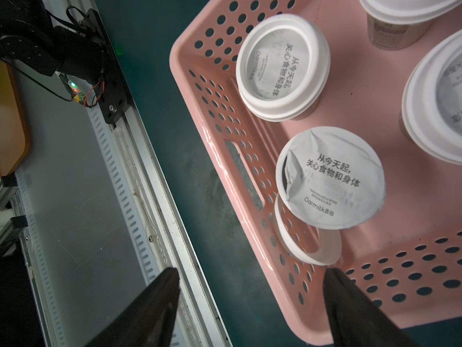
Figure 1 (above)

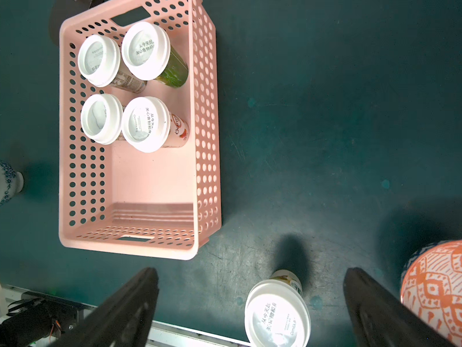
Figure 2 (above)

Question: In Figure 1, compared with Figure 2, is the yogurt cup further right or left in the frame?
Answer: right

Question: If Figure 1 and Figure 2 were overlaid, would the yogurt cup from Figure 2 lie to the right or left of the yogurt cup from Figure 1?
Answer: left

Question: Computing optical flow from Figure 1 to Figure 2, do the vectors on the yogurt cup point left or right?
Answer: left

